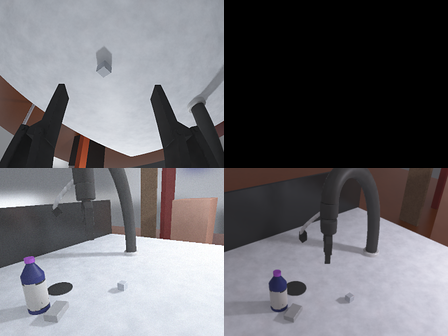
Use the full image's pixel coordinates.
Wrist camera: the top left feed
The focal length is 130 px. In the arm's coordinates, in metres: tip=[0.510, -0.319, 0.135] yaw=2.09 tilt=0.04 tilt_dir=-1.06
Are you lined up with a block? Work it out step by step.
Block: pixel (103, 69)
Where the gripper would land: (113, 29)
Gap right in the picture ≈ -0.022 m
Gap up in the picture ≈ -0.098 m
Picture right, in the arm's axes = (cos(yaw), sin(yaw)) = (cos(2.09), sin(2.09)) = (-0.496, 0.868)
Picture up, in the arm's axes = (-sin(yaw), cos(yaw)) = (-0.868, -0.496)
Move = gap right · picture right + gap up · picture up = -0.022 · (-0.496, 0.868) + (-0.098) · (-0.868, -0.496) = (0.096, 0.030) m
New position = tip + move = (0.510, -0.319) + (0.096, 0.030) = (0.606, -0.289) m
Length of the move = √(0.096² + 0.030²) = 0.101 m
Lined up (within 0.02 m)? 0.101 ≥ 0.02, so no
